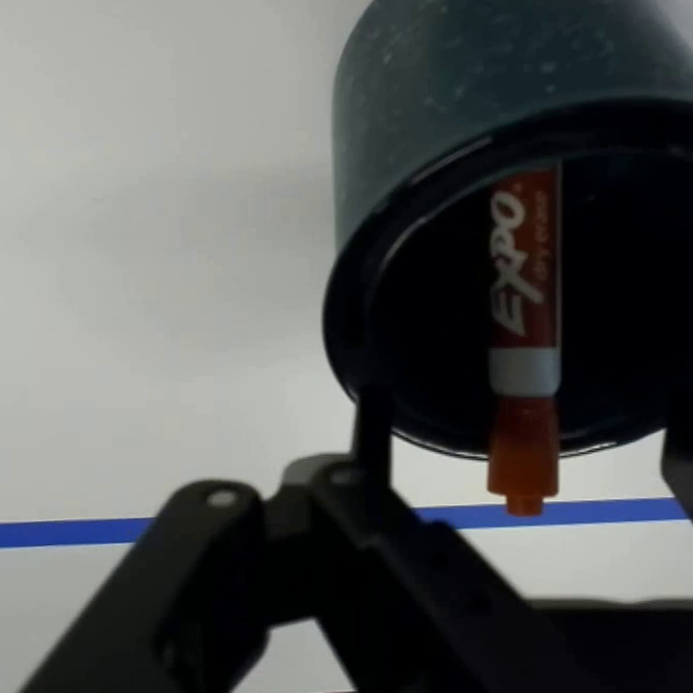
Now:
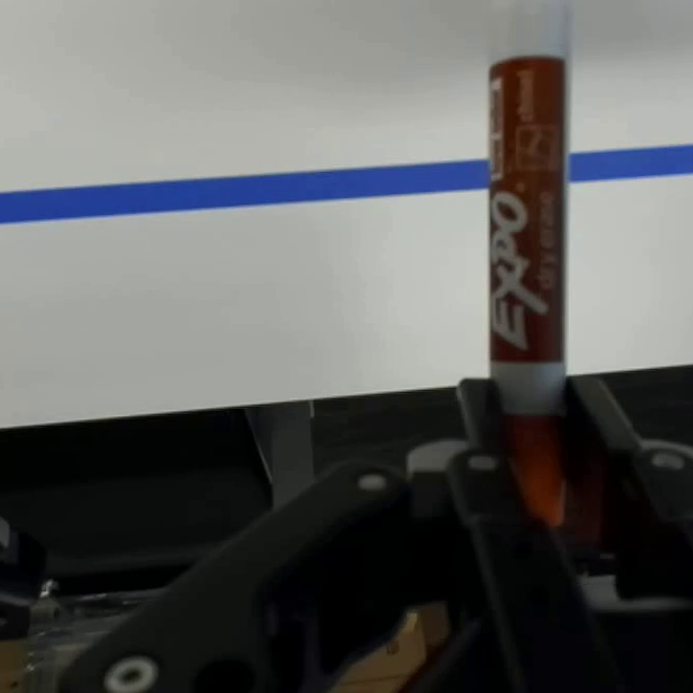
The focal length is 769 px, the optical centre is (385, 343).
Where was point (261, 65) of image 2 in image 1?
[172, 434]
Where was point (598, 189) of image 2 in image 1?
[525, 532]
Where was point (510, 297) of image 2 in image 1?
moved
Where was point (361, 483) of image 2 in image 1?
on the gripper
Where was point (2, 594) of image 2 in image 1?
out of view
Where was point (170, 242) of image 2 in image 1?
[74, 568]
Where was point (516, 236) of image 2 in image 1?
moved
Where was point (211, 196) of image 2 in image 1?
[118, 532]
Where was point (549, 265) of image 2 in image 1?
moved
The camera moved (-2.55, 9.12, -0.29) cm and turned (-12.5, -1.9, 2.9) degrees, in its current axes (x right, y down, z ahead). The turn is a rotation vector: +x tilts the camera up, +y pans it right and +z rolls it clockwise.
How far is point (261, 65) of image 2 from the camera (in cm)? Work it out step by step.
Match in image 1: (172, 434)
Lens distortion: small
Without the rotation = (172, 434) rotated by (12.5, 1.9, -2.9) degrees = (201, 275)
Disparity in y = 275 - 65 = 210 px
Pixels from centre = 275 - 343 = -68 px
Depth = (focal length * move down - pixels from centre * move ahead) / disparity = (769 * 9.12 - (-68) * (-0.29)) / 210 = (7013.28 - 19.72) / 210 = 6993.56 / 210 = 33.3 cm
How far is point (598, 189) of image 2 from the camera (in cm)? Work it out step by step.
Match in image 1: (525, 532)
Lens distortion: small
Without the rotation = (525, 532) rotated by (12.5, 1.9, -2.9) degrees = (552, 354)
Disparity in y = 354 - 189 = 165 px
Pixels from centre = 354 - 343 = 11 px
Depth = (focal length * move down - pixels from centre * move ahead) / disparity = (769 * 9.12 - 11 * (-0.29)) / 165 = (7013.28 - (-3.19)) / 165 = 7016.47 / 165 = 42.5 cm
